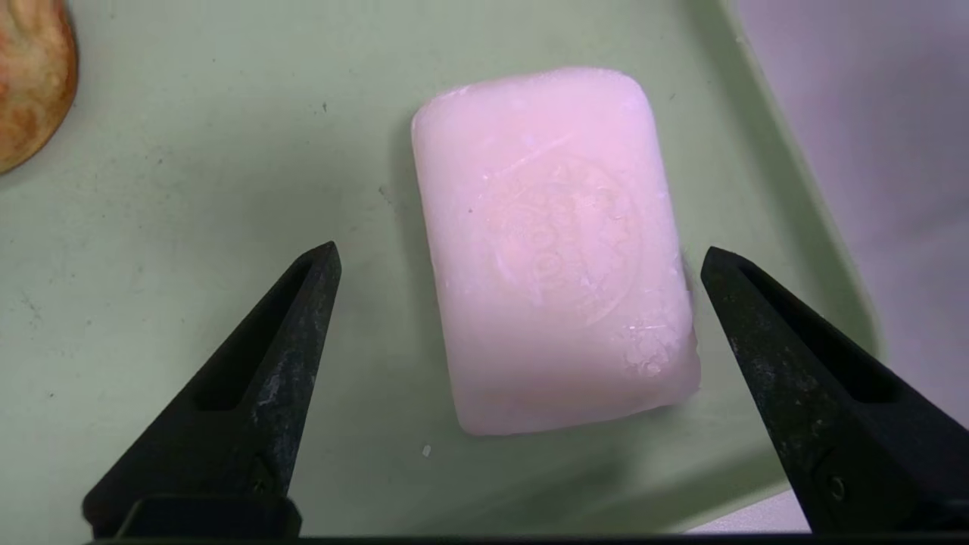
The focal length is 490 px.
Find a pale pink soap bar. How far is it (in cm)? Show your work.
Location: (563, 297)
Edges: (527, 75), (583, 422)
Span in the image = √((583 - 527)² + (422 - 75)²) = 351 px
Actual span ≈ 8.4 cm
Depth = focal length · actual span / span in the image = 490 · 8.4 / 351 = 11.7 cm
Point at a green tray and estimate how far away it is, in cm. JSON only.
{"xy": [223, 160], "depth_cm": 14.7}
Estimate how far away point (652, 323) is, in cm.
11.3
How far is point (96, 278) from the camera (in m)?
0.15
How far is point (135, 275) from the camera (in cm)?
14.5
